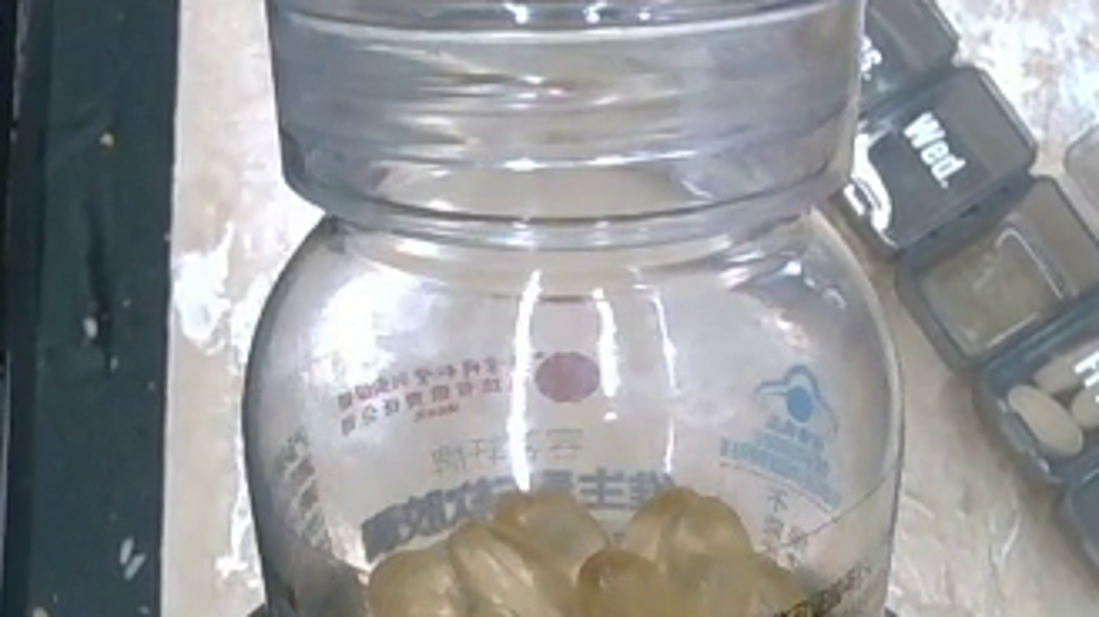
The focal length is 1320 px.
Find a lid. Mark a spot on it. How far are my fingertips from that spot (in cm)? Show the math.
Where the fingertips would meet: at (587, 609), depth ≈ 14.9 cm
Lid: at (524, 78), depth ≈ 7.3 cm
Ahead = object depth - fingertip depth = 7.3 - 14.9 = -7.6 cm
Right of the fingertips ≈ -0.3 cm
Down from the fingertips ≈ -3.8 cm
Distance = sqrt(ahead^2 + right^2 + down^2) = sqrt((-7.6)^2 + (-0.3)^2 + (-3.8)^2) = 8.5 cm
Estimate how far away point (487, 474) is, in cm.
8.7
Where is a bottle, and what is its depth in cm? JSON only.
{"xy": [577, 380], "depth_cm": 8.4}
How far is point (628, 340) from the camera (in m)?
0.08
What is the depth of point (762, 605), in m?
0.09
